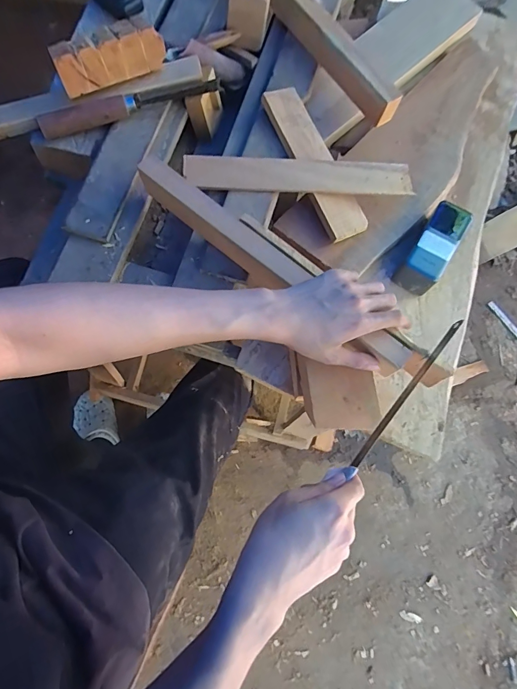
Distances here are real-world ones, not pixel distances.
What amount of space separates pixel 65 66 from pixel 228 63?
0.860 feet

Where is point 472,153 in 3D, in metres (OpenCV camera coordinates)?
(0.350, -0.311, 0.700)

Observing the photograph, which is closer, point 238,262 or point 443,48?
point 238,262

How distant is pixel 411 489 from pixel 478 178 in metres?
0.836

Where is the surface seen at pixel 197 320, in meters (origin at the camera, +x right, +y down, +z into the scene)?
(-0.062, -0.021, 0.379)

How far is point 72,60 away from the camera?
20.51 inches

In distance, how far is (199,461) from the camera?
533mm

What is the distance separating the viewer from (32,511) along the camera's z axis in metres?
0.402

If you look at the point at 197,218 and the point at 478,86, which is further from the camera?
the point at 478,86

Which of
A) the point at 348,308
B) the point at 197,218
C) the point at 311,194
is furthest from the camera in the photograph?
the point at 311,194

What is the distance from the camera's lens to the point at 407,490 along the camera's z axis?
1.137m

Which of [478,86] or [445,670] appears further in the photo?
[445,670]

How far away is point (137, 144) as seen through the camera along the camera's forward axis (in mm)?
575

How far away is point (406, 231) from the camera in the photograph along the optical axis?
2.028ft

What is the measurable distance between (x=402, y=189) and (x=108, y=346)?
0.477 metres

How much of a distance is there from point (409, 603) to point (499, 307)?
96.7 cm

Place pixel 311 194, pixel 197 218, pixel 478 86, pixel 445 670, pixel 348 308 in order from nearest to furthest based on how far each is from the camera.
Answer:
pixel 348 308
pixel 197 218
pixel 311 194
pixel 478 86
pixel 445 670

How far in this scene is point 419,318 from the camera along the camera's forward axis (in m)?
0.595

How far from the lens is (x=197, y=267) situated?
1.736 feet

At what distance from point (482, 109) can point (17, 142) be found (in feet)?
4.473

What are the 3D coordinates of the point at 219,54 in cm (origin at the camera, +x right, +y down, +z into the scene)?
(-6.5, -45.4, 64.9)

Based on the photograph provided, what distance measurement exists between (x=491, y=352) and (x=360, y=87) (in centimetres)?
95.9

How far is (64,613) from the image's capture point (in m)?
0.355
